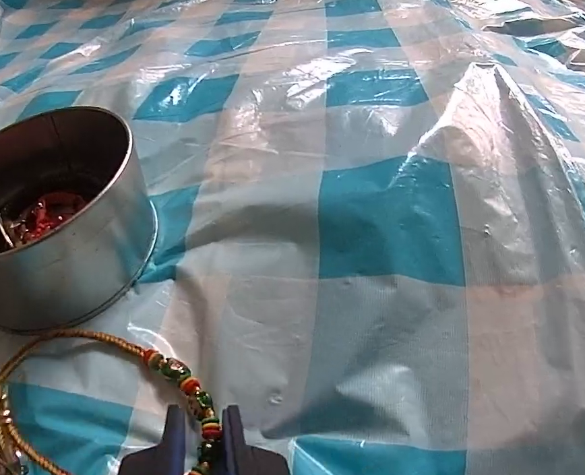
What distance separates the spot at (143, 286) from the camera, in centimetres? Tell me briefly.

Measured from the camera, the spot at (143, 286) is 15.7cm away.

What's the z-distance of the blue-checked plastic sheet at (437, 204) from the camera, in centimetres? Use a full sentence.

In this image, the depth of the blue-checked plastic sheet at (437, 204) is roughly 15.6cm.

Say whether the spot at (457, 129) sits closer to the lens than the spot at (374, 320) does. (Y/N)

N

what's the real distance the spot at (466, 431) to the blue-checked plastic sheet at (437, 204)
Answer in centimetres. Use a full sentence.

The straight-line distance between the spot at (466, 431) and the blue-checked plastic sheet at (437, 204) is 8.4cm.

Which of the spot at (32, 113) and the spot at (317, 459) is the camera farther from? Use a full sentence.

When the spot at (32, 113) and the spot at (317, 459) are compared by camera distance, the farther is the spot at (32, 113).

